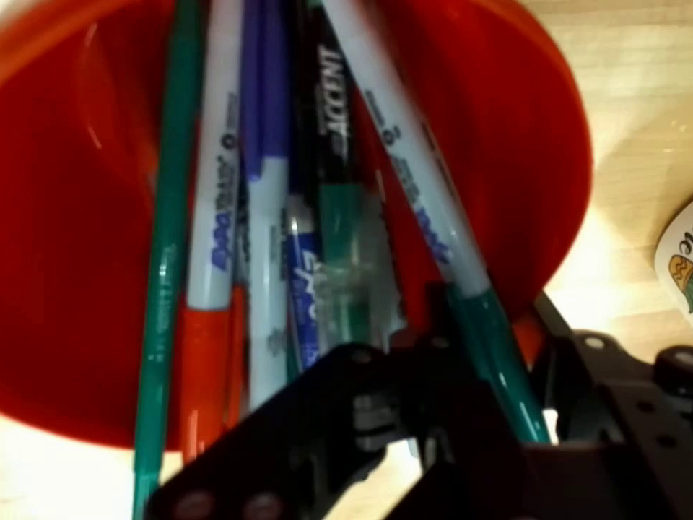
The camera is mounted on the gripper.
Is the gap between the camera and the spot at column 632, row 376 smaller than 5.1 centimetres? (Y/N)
N
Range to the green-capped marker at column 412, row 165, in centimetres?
13.0 centimetres
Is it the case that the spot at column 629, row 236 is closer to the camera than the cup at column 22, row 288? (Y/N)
N
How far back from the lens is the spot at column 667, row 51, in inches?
7.2 inches
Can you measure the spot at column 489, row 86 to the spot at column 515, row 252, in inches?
2.0 inches
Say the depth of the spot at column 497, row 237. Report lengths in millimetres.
165 millimetres
